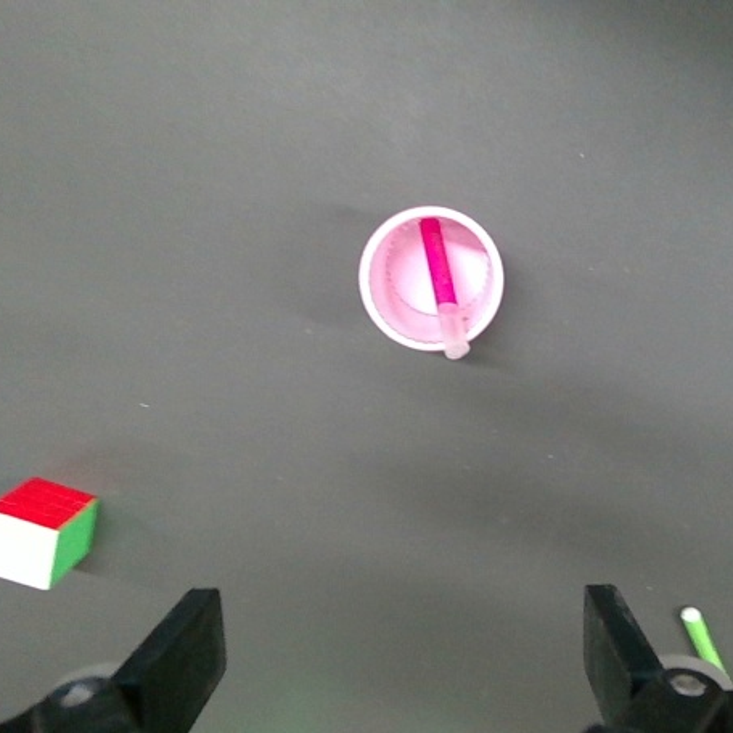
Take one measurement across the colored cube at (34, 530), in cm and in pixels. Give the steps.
Real size ≈ 8.5 cm
Endpoints: (19, 583), (49, 481)
Apparent size = √((49 - 19)² + (583 - 481)²) = 106 px
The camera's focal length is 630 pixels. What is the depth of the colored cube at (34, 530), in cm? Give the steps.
Depth = focal length · real size / apparent size = 630 · 8.5 / 106 = 50.5 cm
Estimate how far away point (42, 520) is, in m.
0.500
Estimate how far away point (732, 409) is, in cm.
50.5
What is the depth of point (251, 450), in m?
0.529
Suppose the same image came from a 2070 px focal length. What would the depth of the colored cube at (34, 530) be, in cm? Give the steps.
Depth = focal length · real size / apparent size = 2070 · 8.5 / 106 = 166.0 cm
